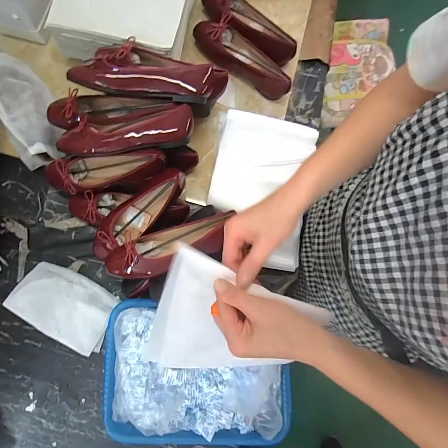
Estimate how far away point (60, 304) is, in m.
0.542
